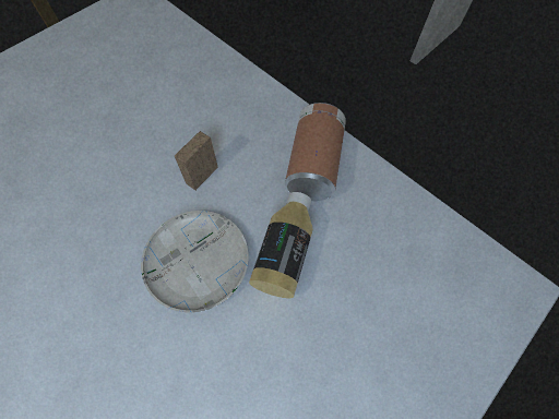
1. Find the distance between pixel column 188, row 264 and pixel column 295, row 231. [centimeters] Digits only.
14
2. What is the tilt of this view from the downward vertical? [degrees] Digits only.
26
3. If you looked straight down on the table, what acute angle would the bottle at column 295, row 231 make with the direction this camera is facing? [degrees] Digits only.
16
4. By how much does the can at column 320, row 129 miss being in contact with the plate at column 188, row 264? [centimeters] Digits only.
8
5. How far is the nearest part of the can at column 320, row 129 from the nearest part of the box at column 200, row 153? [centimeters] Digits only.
10
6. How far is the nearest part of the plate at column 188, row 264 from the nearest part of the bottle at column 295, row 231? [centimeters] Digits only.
1
